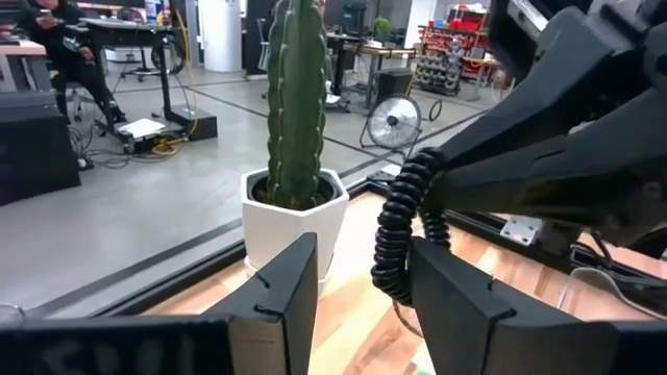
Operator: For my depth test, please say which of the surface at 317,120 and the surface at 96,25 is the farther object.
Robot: surface at 96,25
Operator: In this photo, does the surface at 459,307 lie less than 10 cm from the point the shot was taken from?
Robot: Yes
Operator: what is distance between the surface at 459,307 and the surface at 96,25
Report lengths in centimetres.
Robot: 340
